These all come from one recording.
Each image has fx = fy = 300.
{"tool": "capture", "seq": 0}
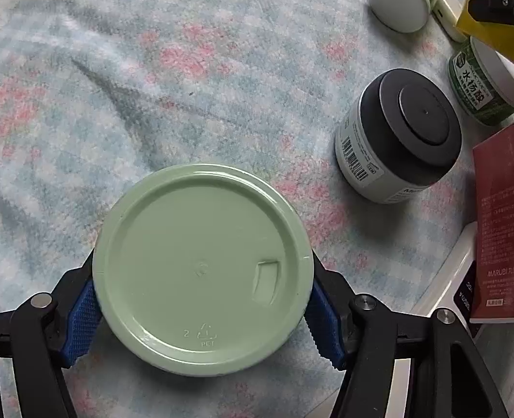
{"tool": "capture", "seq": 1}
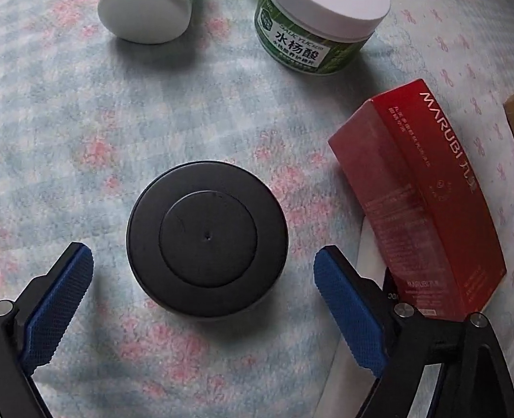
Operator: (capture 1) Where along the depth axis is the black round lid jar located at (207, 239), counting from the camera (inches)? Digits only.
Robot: 3.5
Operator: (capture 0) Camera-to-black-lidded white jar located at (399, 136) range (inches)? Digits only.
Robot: 4.2
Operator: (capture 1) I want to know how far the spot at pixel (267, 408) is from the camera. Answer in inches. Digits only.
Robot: 5.0
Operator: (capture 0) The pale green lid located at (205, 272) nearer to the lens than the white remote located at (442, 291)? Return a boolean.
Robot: true
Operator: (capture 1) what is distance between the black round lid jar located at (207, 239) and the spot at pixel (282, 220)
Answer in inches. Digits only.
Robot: 0.9
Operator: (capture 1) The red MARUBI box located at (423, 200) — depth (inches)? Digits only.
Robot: 3.9
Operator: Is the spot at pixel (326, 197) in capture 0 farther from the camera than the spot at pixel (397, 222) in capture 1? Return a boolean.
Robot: true
